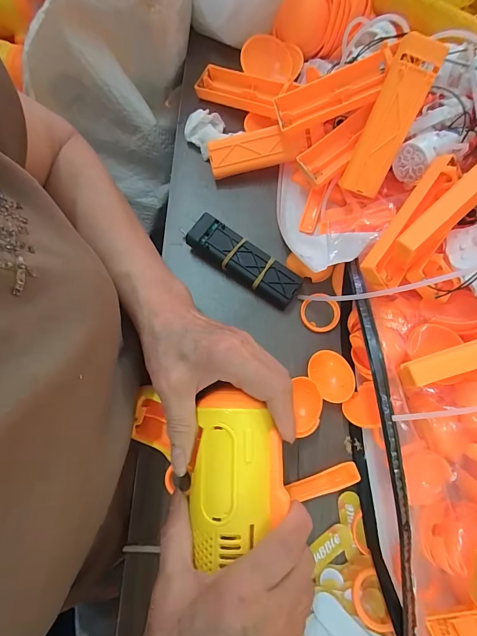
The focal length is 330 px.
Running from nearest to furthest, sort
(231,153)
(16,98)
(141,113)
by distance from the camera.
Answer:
1. (16,98)
2. (231,153)
3. (141,113)

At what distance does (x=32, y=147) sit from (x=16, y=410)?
189mm

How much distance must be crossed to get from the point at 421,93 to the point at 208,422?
29.1cm

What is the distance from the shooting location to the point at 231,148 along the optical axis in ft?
1.022

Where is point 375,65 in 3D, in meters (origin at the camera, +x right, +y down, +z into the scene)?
(0.114, -0.210, 0.274)

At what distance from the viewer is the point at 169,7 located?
0.991ft

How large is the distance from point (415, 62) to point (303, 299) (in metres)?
0.193

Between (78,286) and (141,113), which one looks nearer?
(78,286)

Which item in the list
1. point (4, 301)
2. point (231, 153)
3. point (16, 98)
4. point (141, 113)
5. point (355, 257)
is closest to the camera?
point (4, 301)

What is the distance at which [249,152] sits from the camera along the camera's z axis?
311mm

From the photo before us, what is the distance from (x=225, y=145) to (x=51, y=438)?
0.921ft

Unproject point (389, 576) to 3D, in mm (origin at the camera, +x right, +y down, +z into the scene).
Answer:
(108, 185, 235)

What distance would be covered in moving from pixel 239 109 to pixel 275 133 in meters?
0.062

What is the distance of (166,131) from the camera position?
37.5 centimetres

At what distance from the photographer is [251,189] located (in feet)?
1.089

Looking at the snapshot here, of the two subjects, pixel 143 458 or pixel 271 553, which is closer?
pixel 271 553

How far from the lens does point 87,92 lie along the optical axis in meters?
0.344

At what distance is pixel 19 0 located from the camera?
416 mm

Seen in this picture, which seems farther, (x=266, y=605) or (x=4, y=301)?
(x=266, y=605)

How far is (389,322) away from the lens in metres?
0.251

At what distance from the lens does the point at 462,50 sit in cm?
26.8

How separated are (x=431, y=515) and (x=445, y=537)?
0.017 metres

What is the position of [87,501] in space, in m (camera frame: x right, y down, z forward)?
(-0.082, 0.100, 0.180)
